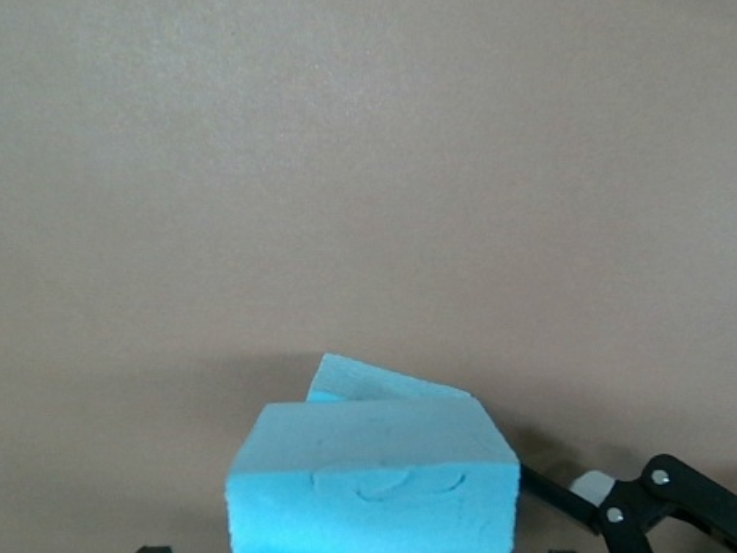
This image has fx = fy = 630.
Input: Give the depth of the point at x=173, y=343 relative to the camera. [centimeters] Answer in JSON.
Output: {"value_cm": 24.4}
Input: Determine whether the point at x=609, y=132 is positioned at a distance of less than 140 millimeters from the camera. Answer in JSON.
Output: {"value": false}
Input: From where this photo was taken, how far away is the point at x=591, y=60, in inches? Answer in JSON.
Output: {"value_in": 9.3}
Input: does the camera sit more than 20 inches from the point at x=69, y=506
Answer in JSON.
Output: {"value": false}
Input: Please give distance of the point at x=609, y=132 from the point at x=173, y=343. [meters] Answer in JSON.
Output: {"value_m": 0.184}
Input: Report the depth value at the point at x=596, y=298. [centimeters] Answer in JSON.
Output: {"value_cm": 24.2}
